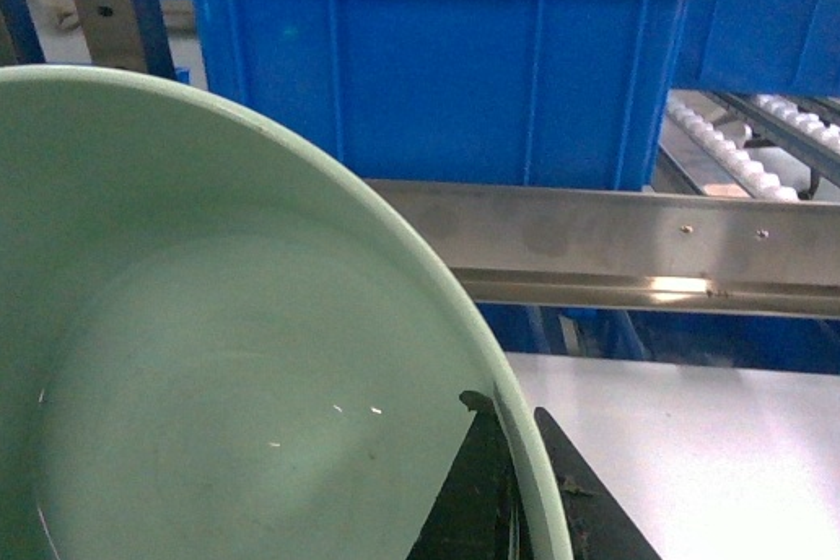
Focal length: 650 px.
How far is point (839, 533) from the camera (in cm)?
46.4
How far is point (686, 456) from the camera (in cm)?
51.5
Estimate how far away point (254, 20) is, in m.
0.44
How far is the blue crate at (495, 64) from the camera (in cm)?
45.3
